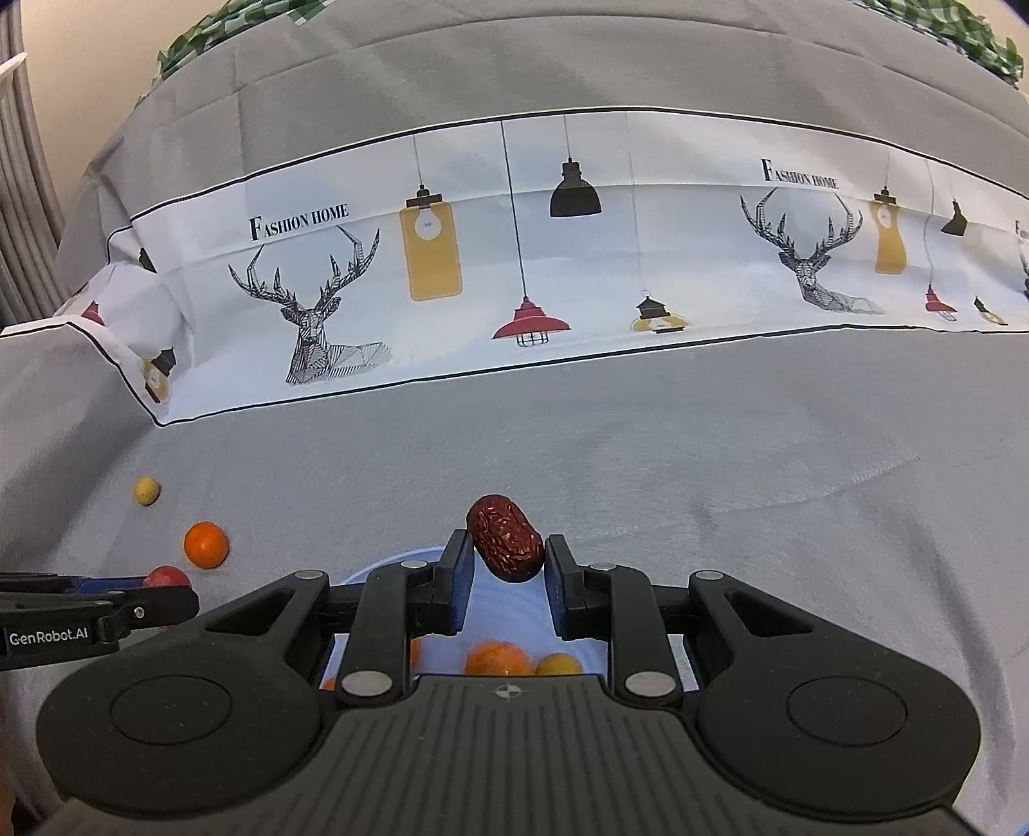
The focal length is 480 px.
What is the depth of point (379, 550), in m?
0.319
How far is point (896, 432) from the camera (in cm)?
32.5
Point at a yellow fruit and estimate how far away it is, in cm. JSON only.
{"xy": [559, 663], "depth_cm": 22.5}
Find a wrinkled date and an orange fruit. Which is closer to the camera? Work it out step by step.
Wrinkled date: pixel (509, 544), depth ≈ 13.8 cm
Orange fruit: pixel (205, 544), depth ≈ 30.3 cm
Compare the depths: 13.8 < 30.3
Answer: wrinkled date
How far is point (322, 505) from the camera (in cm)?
35.4
